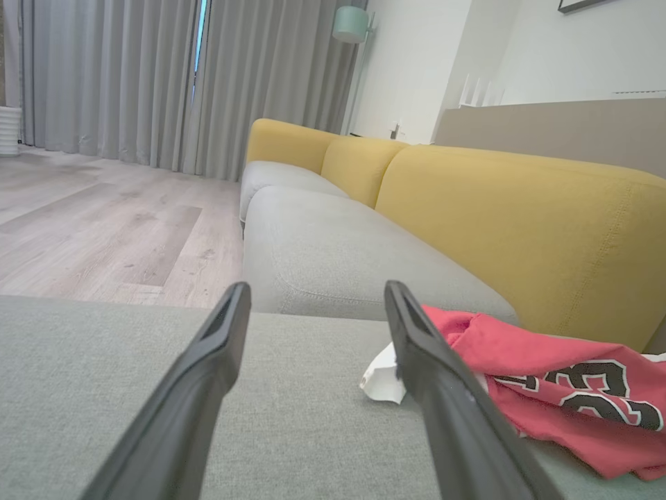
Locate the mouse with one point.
Not in frame
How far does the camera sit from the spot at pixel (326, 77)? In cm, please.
344
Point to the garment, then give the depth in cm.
(565, 389), 27 cm
